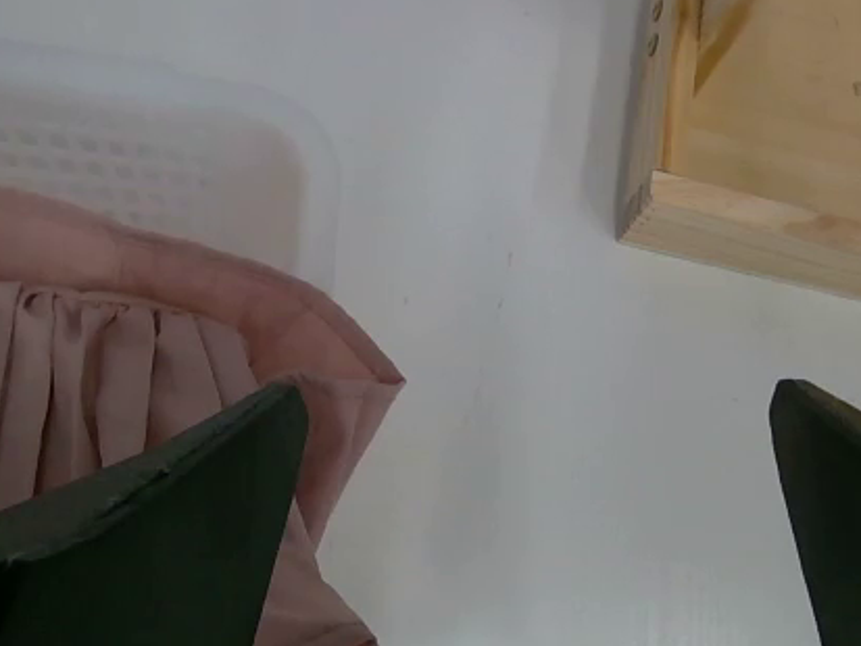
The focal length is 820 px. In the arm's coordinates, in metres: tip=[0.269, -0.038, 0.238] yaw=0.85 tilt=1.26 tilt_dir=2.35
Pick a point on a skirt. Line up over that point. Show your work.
Skirt: pixel (59, 361)
Spot straight below the gripper: (427, 522)
Gap right in the picture ≈ -0.119 m
Gap up in the picture ≈ 0.033 m
Picture right, in the arm's axes = (cos(yaw), sin(yaw)) = (cos(0.85), sin(0.85)) = (0.660, 0.751)
Picture up, in the arm's axes = (-sin(yaw), cos(yaw)) = (-0.751, 0.660)
Move = gap right × picture right + gap up × picture up = -0.119 × (0.660, 0.751) + 0.033 × (-0.751, 0.660) = (-0.103, -0.068) m
New position = tip + move = (0.269, -0.038) + (-0.103, -0.068) = (0.166, -0.106) m
Length of the move = √((-0.103)² + (-0.068)²) = 0.123 m
Lined up before the move (within 0.02 m)? 0.123 ≥ 0.02, so no
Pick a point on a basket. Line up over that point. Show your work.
Basket: pixel (119, 132)
Spot straight below the gripper: (427, 522)
Gap right in the picture ≈ -0.138 m
Gap up in the picture ≈ 0.151 m
Picture right, in the arm's axes = (cos(yaw), sin(yaw)) = (cos(0.85), sin(0.85)) = (0.660, 0.751)
Picture up, in the arm's axes = (-sin(yaw), cos(yaw)) = (-0.751, 0.660)
Move = gap right × picture right + gap up × picture up = -0.138 × (0.660, 0.751) + 0.151 × (-0.751, 0.660) = (-0.204, -0.004) m
New position = tip + move = (0.269, -0.038) + (-0.204, -0.004) = (0.065, -0.042) m
Length of the move = √((-0.204)² + (-0.004)²) = 0.204 m
Lined up before the move (within 0.02 m)? 0.204 ≥ 0.02, so no
